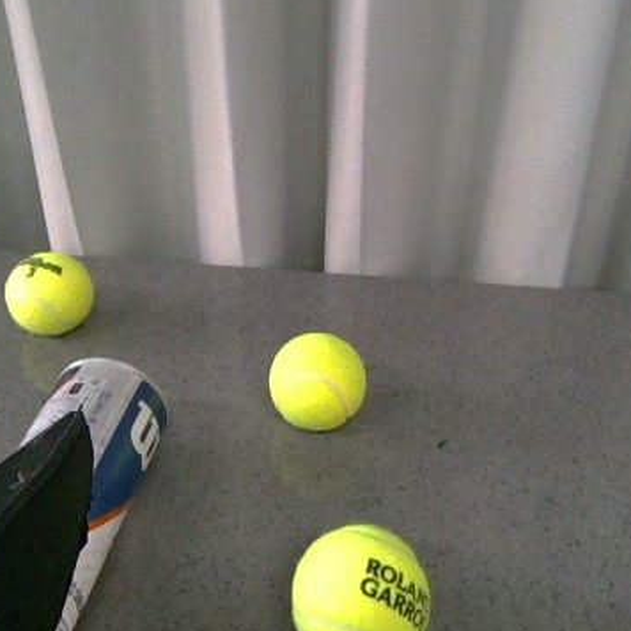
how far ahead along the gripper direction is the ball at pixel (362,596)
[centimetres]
Counting only the direction the gripper points, the ball at pixel (362,596) is ahead of the jaw tips by 12.3 cm.
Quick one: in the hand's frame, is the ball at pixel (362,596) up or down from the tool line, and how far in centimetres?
In the eye-in-hand camera, the up/down gap between the gripper's aim and the ball at pixel (362,596) is 20.8 cm down.
